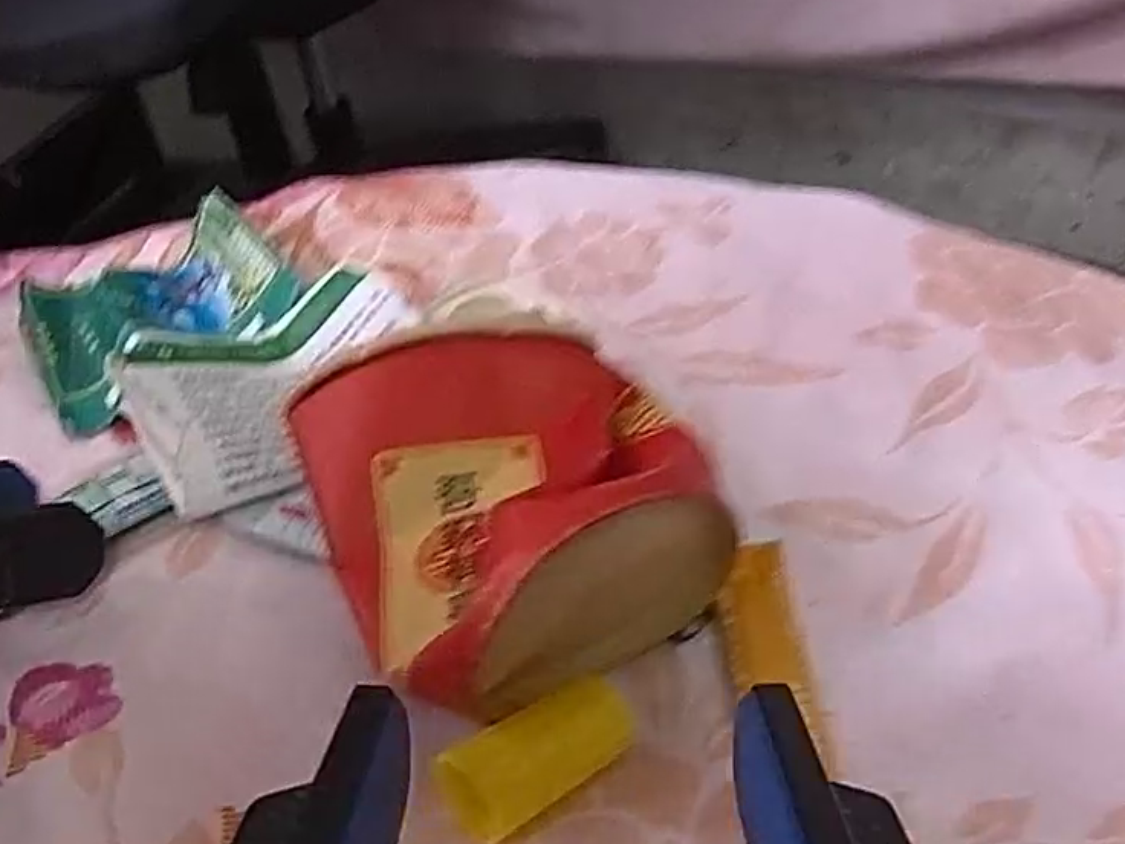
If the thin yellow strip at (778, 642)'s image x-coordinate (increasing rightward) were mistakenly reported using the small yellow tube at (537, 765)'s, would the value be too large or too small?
too small
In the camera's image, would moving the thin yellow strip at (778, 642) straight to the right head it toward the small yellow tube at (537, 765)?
no
